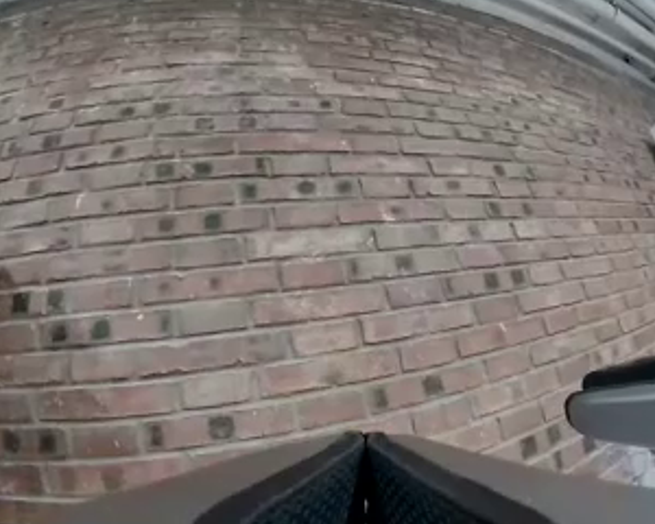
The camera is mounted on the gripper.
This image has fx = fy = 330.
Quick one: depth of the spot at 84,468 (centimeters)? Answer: 41.0
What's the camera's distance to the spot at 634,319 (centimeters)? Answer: 69.8
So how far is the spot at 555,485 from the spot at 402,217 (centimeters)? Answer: 63.8
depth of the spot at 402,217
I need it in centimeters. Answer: 67.0
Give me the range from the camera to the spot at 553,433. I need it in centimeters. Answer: 54.4
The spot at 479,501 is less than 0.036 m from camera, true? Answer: No.
